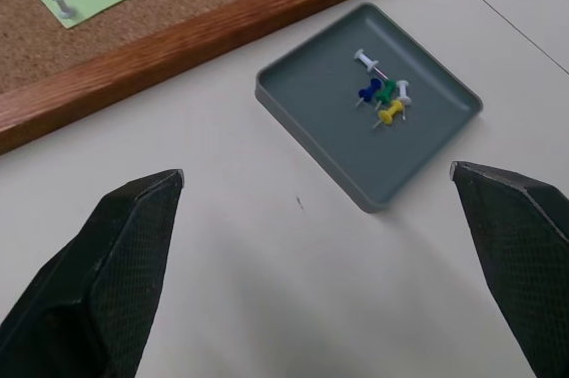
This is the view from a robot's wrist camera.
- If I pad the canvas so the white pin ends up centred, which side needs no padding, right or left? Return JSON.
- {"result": "right"}
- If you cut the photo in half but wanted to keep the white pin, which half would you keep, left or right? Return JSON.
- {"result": "left"}
